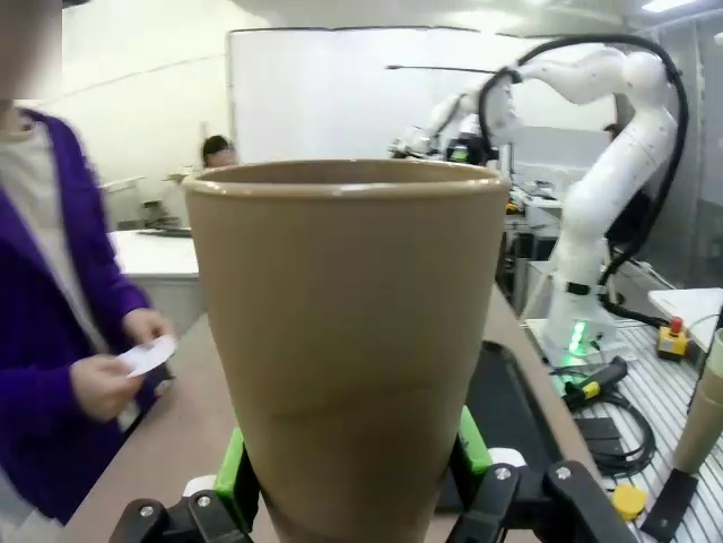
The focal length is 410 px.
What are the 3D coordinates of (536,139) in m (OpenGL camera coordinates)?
(1.031, 0.798, -2.093)

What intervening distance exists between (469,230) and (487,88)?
0.887 metres

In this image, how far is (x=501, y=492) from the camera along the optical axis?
8.6 cm

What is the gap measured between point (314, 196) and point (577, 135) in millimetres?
2359

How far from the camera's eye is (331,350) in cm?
7.1

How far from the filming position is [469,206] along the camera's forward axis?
66 mm

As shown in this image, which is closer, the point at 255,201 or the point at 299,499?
the point at 255,201

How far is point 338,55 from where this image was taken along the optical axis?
2890 millimetres

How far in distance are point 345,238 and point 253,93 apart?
3.439 metres

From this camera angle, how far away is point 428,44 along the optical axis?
281.9 cm

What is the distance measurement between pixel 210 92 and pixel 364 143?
5.264ft

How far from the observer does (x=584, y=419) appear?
62.8 centimetres

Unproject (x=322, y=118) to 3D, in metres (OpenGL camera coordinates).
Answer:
(-0.262, 1.290, -3.101)

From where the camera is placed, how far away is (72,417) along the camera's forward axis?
427mm

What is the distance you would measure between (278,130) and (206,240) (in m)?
3.357

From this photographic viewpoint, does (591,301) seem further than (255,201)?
Yes

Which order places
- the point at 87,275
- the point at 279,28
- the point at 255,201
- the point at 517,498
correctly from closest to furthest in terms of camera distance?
the point at 255,201 < the point at 517,498 < the point at 87,275 < the point at 279,28

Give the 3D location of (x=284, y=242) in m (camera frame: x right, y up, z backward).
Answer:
(-0.011, 0.006, -0.063)

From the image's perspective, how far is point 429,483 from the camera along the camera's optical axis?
0.328ft

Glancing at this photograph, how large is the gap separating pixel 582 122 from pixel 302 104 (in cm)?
217.5

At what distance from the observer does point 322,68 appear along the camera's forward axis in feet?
9.635

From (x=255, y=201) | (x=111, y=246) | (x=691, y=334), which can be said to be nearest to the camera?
(x=255, y=201)
